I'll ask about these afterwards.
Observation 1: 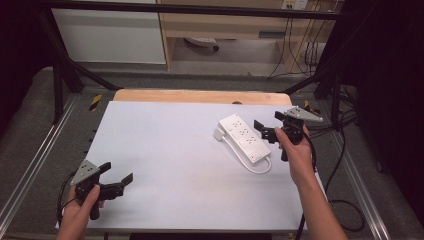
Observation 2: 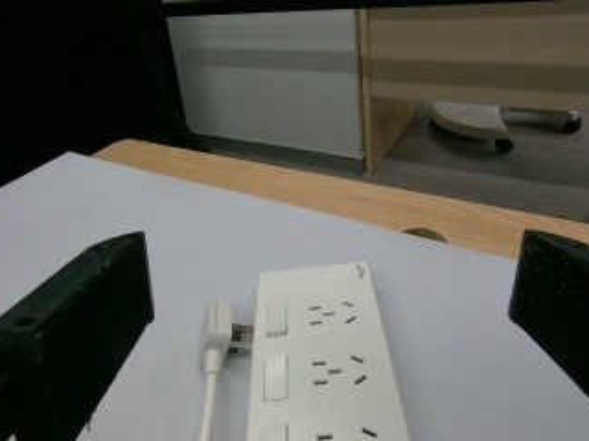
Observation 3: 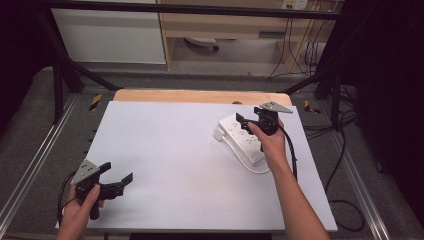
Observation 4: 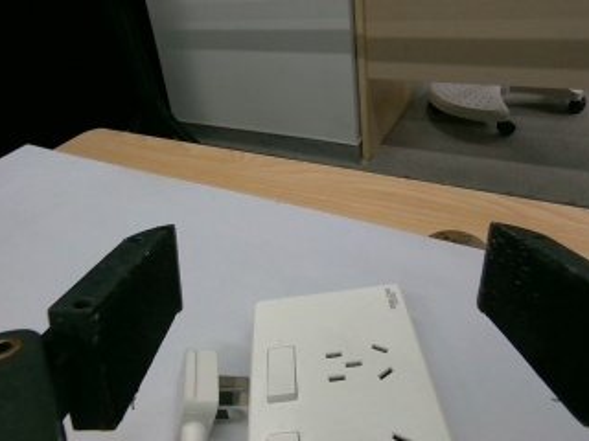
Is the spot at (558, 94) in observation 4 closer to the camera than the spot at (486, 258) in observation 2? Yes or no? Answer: no
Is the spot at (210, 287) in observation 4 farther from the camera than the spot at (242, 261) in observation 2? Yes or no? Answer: no
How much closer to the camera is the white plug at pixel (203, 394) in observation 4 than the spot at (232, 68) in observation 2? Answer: 147.0 cm
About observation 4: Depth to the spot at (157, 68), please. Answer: 145.5 cm
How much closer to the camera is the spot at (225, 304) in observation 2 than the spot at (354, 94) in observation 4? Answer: 115.5 cm
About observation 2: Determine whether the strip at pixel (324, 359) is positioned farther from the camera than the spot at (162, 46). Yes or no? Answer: no
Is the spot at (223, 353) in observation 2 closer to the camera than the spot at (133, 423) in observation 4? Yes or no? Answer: no
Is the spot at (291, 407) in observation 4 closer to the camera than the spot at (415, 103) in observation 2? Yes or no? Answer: yes
